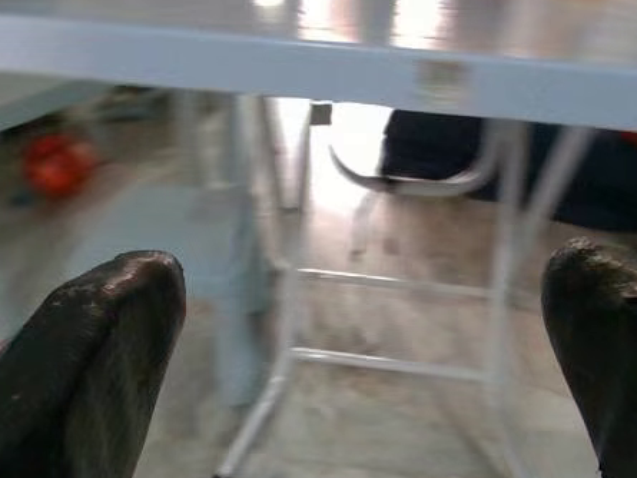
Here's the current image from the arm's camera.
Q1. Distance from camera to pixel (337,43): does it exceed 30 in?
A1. no

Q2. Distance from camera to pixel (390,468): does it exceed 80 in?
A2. no

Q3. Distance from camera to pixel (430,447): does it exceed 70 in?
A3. no

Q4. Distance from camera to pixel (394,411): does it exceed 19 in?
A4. yes

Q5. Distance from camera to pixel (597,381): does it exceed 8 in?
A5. no

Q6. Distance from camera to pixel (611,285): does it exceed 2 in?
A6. yes

